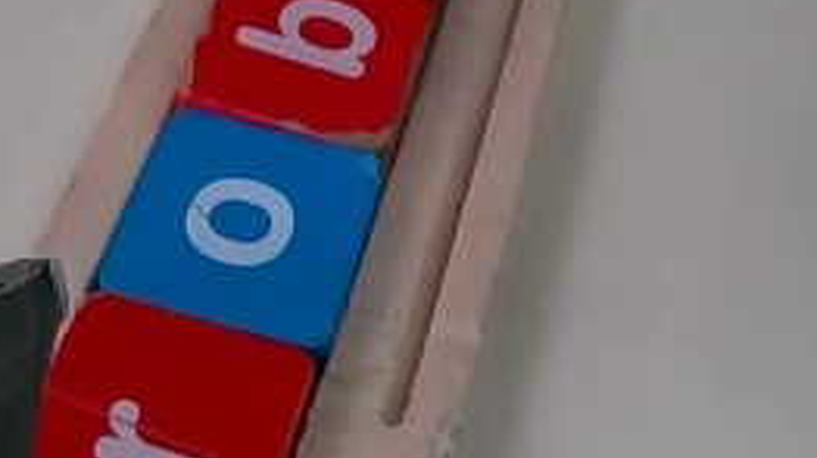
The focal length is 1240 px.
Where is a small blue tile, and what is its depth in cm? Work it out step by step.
Location: (244, 222)
Endpoints: (134, 192), (358, 256)
Apparent span = √((358 - 134)² + (256 - 192)²) = 233 px
Actual span ≈ 3.0 cm
Depth = focal length · actual span / apparent span = 1240 · 3.0 / 233 = 16.0 cm
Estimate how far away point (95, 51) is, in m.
0.184
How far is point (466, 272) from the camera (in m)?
0.167
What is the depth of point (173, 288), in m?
0.154
